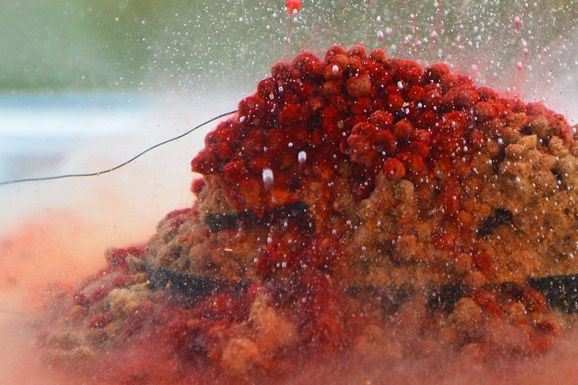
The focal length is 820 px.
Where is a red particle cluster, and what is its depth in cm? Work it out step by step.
Pixel: (354, 127)
Opposite edges: (192, 159), (563, 117)
Span in the image = √((563 - 192)² + (159 - 117)²) = 373 px
Real span ≈ 4.4 cm
Distance from the camera = focal length · real span / span in the image = 820 · 4.4 / 373 = 9.7 cm
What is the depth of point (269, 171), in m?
0.096
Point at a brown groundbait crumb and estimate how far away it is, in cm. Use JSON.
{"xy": [362, 228], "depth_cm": 9.5}
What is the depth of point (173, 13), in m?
0.131
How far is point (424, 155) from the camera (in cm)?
9.4
